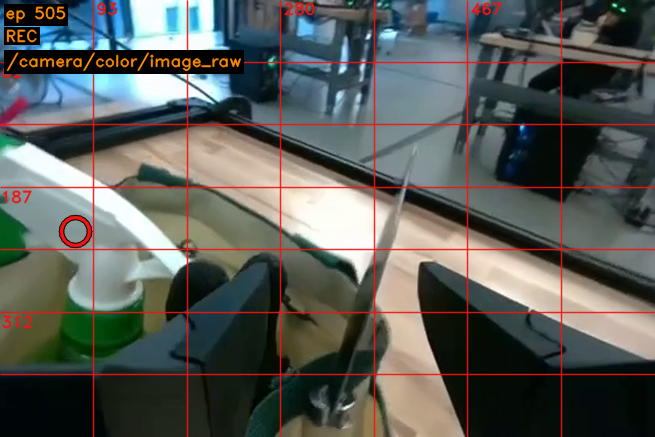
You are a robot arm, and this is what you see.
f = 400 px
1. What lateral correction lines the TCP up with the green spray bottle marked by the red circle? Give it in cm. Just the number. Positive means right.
-9.8
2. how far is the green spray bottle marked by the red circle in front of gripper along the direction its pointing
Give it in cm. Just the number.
3.6
